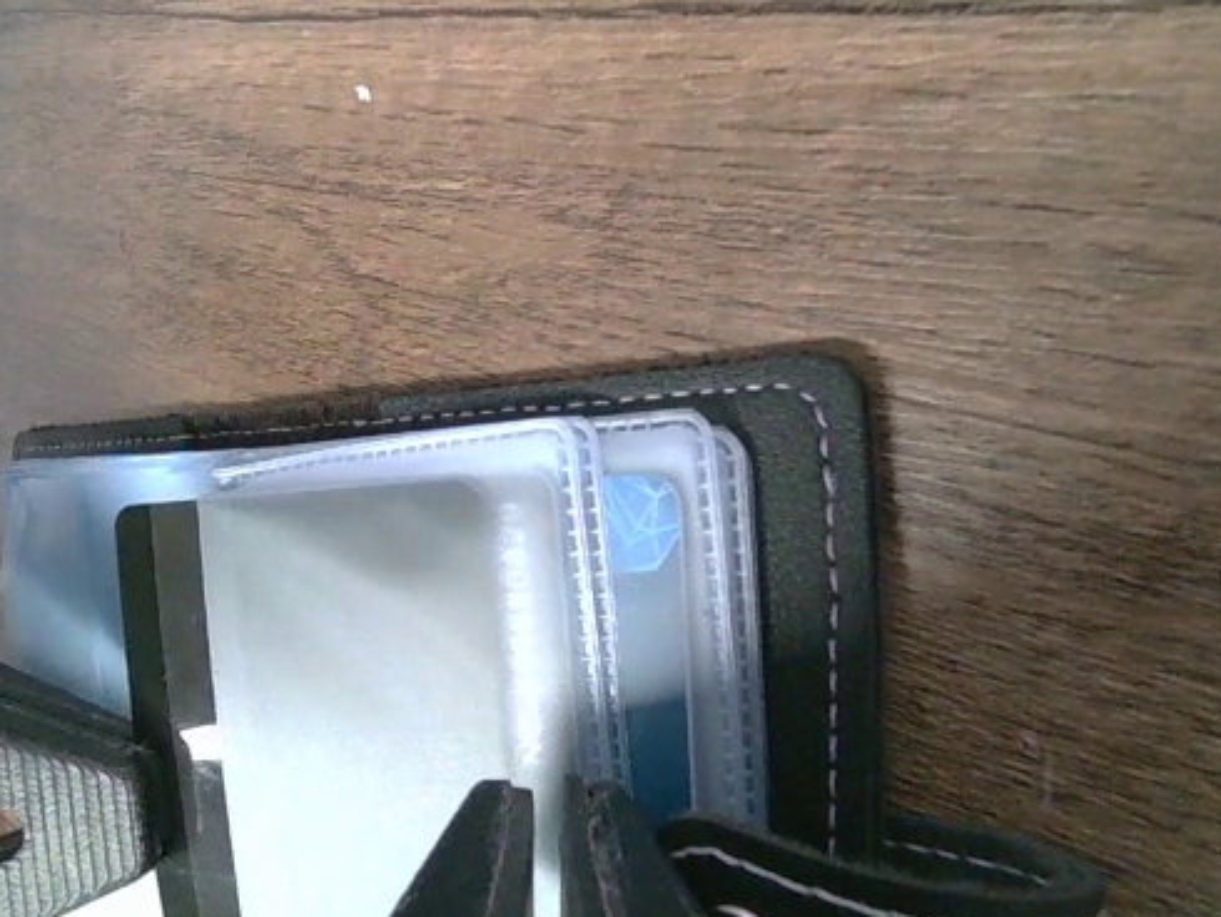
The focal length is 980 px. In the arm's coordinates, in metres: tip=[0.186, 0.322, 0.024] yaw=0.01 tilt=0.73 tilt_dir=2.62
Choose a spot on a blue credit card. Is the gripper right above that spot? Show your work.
Blue credit card: pixel (656, 601)
Where the gripper would land: (549, 841)
Gap right in the picture ≈ 0.011 m
Gap up in the picture ≈ 0.026 m
Picture right, in the arm's axes = (cos(yaw), sin(yaw)) = (cos(0.01), sin(0.01)) = (1.000, 0.010)
Picture up, in the arm's axes = (-sin(yaw), cos(yaw)) = (-0.010, 1.000)
Move = gap right × picture right + gap up × picture up = 0.011 × (1.000, 0.010) + 0.026 × (-0.010, 1.000) = (0.011, 0.026) m
Goal = tip + move = (0.186, 0.322) + (0.011, 0.026) = (0.197, 0.348) m
Distance to move = √(0.011² + 0.026²) = 0.028 m
Lined up (within 0.02 m)? 0.028 ≥ 0.02, so no
